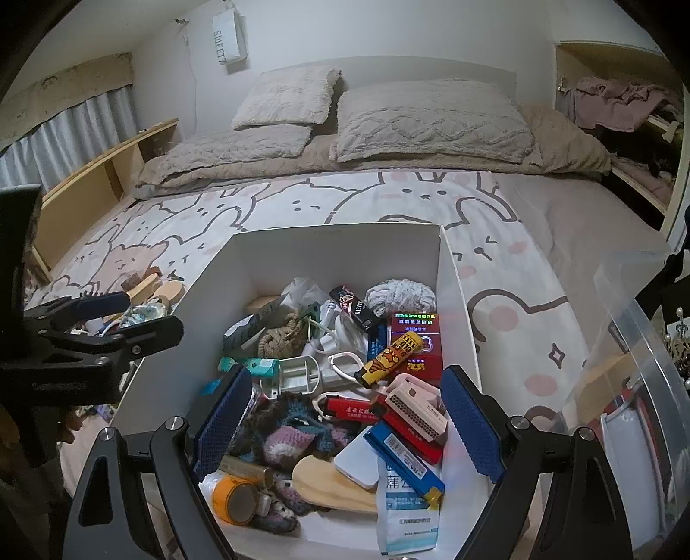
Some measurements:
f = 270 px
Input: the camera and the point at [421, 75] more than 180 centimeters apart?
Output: no
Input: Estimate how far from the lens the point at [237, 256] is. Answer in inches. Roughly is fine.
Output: It's 13 inches away.
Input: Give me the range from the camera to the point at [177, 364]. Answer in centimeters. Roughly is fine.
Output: It's roughly 22 centimeters from the lens.
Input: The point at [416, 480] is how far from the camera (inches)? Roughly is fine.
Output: The depth is 6 inches.
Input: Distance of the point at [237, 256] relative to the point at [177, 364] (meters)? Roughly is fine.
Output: They're about 0.17 meters apart.
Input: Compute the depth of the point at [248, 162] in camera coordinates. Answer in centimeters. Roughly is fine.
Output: Its depth is about 79 centimeters.
